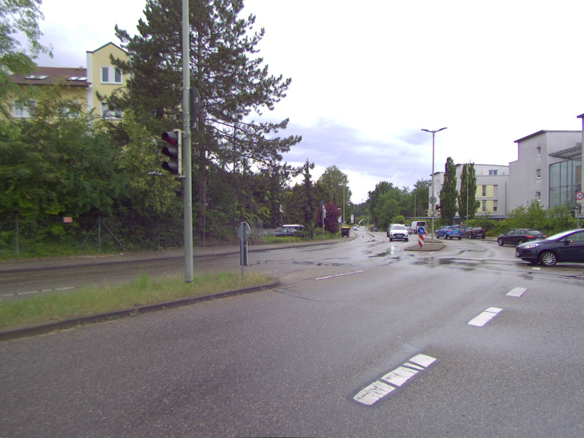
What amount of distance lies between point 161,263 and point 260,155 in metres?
8.43

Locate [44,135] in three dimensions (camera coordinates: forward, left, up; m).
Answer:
(15.19, 10.65, 3.44)

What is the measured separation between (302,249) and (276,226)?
21.1 m

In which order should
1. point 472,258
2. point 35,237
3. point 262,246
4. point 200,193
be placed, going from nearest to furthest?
point 35,237 → point 472,258 → point 200,193 → point 262,246

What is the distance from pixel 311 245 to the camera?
90.4 ft

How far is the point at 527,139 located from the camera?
4731 cm

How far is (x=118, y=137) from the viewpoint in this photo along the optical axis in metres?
22.1

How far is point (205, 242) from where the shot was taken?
833 inches

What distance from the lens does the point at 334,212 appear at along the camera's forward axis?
3989 cm

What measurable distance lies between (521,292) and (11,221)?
56.4ft

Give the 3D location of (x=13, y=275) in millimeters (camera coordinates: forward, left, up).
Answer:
(11356, 9031, -1750)

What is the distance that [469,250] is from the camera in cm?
2151

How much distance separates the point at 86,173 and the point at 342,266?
12.0 meters

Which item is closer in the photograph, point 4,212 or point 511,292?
point 511,292

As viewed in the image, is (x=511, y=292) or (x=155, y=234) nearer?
(x=511, y=292)

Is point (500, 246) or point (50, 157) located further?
point (500, 246)

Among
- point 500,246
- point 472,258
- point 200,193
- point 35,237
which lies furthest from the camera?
point 500,246

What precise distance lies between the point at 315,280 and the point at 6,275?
9.96 metres

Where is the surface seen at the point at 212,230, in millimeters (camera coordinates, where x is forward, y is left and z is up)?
(21998, 4894, -654)

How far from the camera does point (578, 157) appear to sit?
129 feet

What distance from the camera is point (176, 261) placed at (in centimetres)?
1562

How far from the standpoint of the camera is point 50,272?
12181 mm

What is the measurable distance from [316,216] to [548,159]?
3031 centimetres
